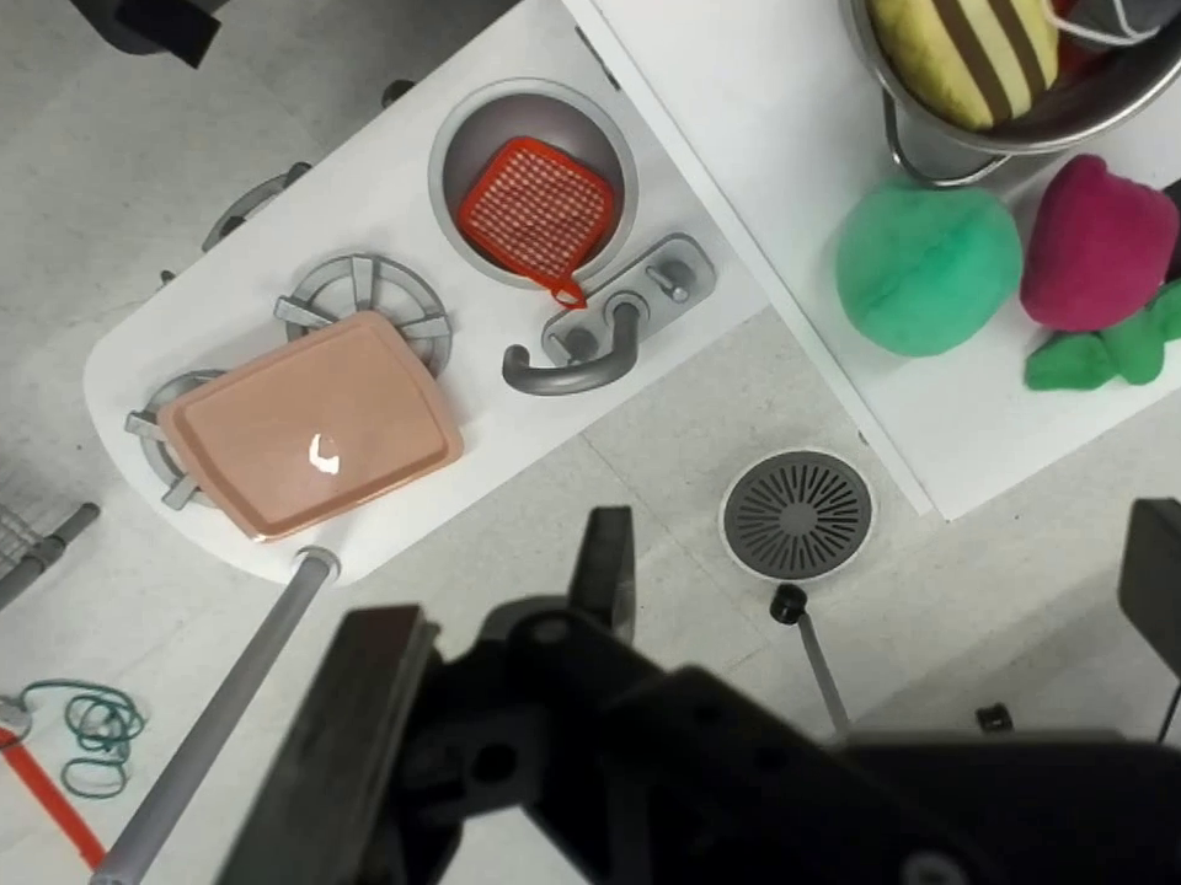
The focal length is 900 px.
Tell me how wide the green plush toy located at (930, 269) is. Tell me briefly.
Probably around 0.068 metres.

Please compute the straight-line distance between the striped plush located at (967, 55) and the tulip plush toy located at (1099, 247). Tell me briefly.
approx 0.088 metres

